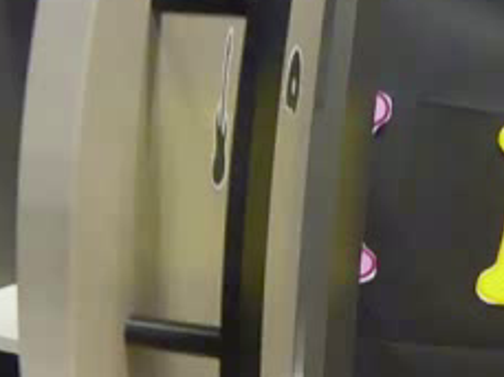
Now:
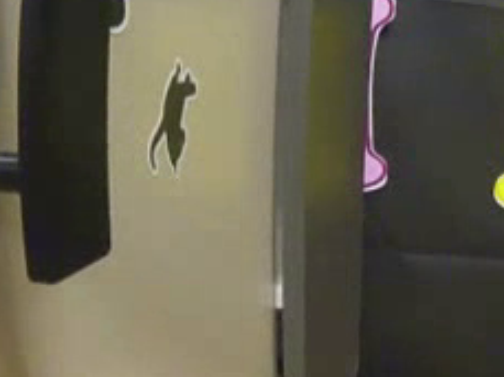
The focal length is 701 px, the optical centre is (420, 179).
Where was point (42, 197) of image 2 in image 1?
[231, 363]
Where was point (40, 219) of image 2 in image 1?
out of view
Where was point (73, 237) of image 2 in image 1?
out of view
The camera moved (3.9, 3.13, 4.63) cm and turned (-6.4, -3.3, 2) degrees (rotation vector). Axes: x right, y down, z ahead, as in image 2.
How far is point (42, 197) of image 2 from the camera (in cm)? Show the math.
In image 1: (231, 363)
Lens distortion: too large to triangulate
Depth by eye ≈ 12.5 cm
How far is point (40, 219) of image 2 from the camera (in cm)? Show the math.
In image 1: out of view, so can't triangulate
Depth by eye ≈ 12.5 cm
